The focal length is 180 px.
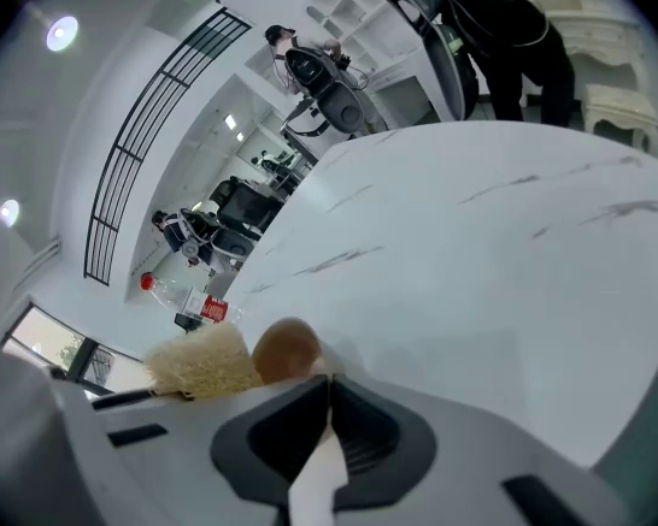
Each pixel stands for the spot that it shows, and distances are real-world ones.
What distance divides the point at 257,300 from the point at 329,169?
0.356m

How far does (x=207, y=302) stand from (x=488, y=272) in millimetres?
449

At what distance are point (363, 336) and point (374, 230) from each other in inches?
4.66

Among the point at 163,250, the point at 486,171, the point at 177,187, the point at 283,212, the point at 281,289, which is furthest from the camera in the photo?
the point at 163,250

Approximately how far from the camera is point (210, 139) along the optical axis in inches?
132.50

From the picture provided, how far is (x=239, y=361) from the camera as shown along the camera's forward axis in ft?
0.343

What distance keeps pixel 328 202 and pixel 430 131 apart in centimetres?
20.6

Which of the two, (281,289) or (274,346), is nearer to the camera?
(274,346)

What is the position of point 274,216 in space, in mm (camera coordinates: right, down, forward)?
(-474, -412, 1536)

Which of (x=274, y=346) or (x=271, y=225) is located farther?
(x=271, y=225)

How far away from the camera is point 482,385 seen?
0.227 feet

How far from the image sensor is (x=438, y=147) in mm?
194

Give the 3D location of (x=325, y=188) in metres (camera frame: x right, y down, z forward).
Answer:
(-0.007, -0.162, 0.383)

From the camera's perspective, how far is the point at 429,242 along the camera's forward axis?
5.70 inches

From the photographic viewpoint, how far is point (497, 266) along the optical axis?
0.314ft

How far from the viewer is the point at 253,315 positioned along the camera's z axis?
13.17 inches

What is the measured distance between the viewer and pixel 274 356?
157mm

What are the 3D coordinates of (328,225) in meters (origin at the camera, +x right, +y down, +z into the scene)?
(-0.001, -0.060, 0.288)

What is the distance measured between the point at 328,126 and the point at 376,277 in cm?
279.9

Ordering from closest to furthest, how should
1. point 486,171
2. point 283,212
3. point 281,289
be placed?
1. point 486,171
2. point 281,289
3. point 283,212

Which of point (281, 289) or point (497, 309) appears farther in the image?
point (281, 289)

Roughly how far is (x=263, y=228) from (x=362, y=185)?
58.36 inches

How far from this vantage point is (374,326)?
5.65 inches
